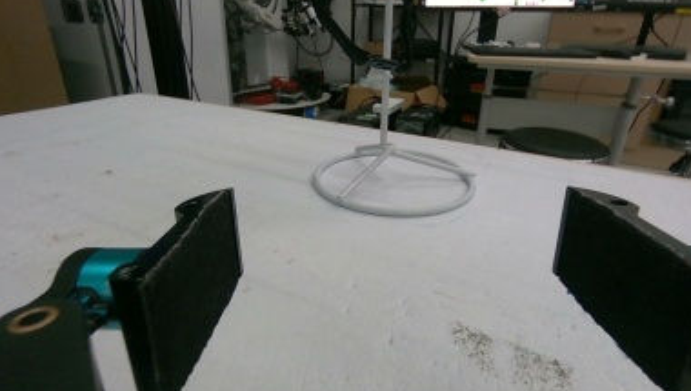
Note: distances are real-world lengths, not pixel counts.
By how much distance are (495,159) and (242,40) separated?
320.4 cm

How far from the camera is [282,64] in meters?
3.34

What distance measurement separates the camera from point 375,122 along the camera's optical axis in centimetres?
166.7

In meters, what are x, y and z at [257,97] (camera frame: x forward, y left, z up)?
(3.103, 0.685, 0.767)

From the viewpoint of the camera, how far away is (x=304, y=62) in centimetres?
367.6

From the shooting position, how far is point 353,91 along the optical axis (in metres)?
2.73

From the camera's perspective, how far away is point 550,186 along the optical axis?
336 millimetres

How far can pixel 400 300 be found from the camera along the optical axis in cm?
20.1

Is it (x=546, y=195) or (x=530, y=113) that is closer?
(x=546, y=195)

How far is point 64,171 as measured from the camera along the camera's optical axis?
1.166 ft

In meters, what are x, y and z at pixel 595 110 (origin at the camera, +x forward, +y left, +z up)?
(1.686, -1.094, 0.374)

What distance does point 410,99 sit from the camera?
2547 millimetres

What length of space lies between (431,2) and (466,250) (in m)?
1.64

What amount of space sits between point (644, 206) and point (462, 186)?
5.54 inches

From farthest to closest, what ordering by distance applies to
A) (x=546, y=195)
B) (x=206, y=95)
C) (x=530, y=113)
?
(x=206, y=95) > (x=530, y=113) > (x=546, y=195)

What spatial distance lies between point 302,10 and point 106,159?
2.94 meters

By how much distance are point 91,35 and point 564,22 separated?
2508 mm

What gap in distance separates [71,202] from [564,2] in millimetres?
1795

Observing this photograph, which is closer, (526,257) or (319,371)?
(319,371)

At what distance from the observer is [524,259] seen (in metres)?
0.24

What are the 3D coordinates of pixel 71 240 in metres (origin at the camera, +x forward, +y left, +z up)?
(0.249, 0.170, -0.028)

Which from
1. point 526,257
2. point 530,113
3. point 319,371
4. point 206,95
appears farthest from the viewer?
point 206,95

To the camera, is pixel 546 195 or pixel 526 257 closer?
pixel 526 257
